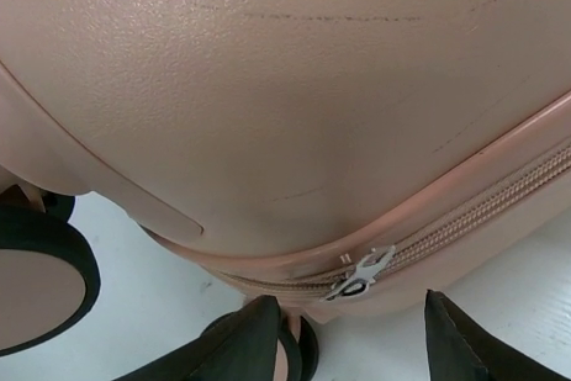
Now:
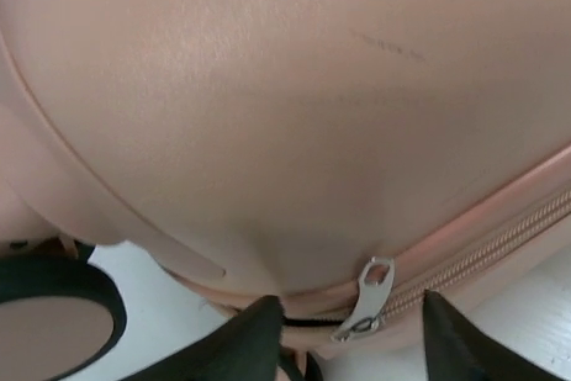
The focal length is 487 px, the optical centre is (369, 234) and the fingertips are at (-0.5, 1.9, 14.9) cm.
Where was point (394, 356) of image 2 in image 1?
[391, 319]
